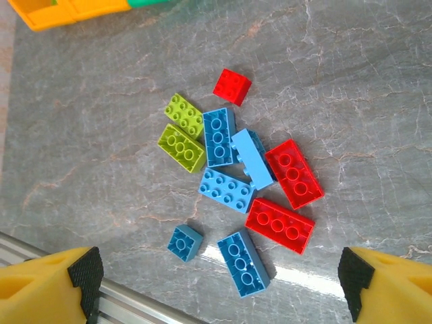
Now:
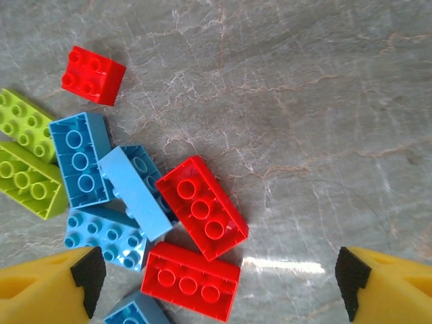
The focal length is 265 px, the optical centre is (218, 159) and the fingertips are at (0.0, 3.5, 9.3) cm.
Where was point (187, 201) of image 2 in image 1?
[284, 168]
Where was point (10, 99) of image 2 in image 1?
[179, 99]
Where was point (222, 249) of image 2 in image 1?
[304, 202]
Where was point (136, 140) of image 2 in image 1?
[252, 128]
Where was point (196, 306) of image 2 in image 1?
[281, 240]
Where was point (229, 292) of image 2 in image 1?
[305, 236]
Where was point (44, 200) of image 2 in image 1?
[191, 161]
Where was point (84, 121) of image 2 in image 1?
[224, 113]
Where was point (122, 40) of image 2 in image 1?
[251, 66]
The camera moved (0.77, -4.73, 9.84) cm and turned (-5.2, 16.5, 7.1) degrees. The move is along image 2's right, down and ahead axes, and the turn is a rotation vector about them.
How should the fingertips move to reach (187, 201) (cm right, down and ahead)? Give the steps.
Match in image 1: (284, 168)
Lens distortion: small
With the camera's turn undone = (284, 168) rotated by (5.2, -16.5, -7.1) degrees = (206, 141)
Disparity in y = 141 - 201 = -60 px
Pixels from centre = 141 - 159 = -18 px
Depth = (focal length · move down - pixels from centre · move ahead) / disparity = (265 · (-4.73) - (-18) · 9.84) / (-60) = (-1253.45 - (-177.12)) / (-60) = -1076.33 / (-60) = 17.9 cm
Right of the camera = (x - centre x) · depth / focal length = (187 - 218) · 17.9 / 265 = -2.1 cm
Down from the camera = (y - centre y) · depth / focal length = (201 - 159) · 17.9 / 265 = 2.8 cm
Offset = (right, down, depth) - fingertips = (-2.1, 2.8, 17.9) - (0.0, 3.5, 9.3) = (-2.1, -0.7, 8.6) cm
Between the fingers? no
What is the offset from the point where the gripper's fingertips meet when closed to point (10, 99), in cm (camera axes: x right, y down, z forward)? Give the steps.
Match in image 1: (179, 99)
Lens distortion: small
With the camera's turn undone = (179, 99) rotated by (5.2, -16.5, -7.1) degrees = (83, 77)
Disparity in x = 83 - 10 = 73 px
Pixels from centre = 83 - 218 = -135 px
Depth = (focal length · move right - pixels from centre · move ahead) / disparity = (265 · 0.77 - (-135) · 9.84) / 73 = (204.05 - (-1328.4)) / 73 = 1532.45 / 73 = 21.0 cm
Right of the camera ≈ -16.7 cm
Down from the camera ≈ -4.8 cm
Offset = (right, down, depth) - fingertips = (-16.7, -4.8, 21.0) - (0.0, 3.5, 9.3) = (-16.7, -8.3, 11.7) cm
Between the fingers? no
